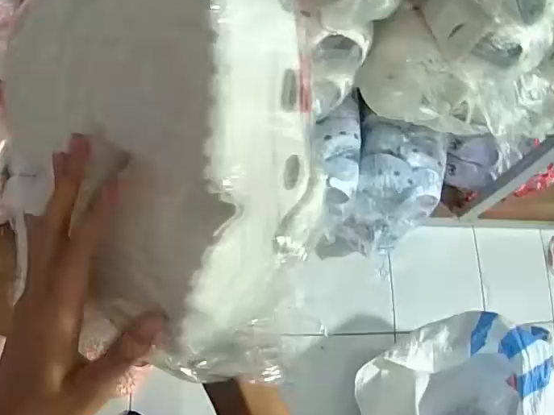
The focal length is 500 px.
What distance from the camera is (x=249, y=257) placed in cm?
22.1

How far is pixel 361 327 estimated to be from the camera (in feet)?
5.043

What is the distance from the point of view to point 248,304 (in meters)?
0.234

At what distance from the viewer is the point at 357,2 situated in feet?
1.804

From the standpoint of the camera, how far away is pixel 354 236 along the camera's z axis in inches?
56.45

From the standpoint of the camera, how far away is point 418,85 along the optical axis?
71.5 centimetres

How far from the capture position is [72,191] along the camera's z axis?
218 millimetres

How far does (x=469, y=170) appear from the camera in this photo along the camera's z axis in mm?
1535

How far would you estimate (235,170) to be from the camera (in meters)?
0.191
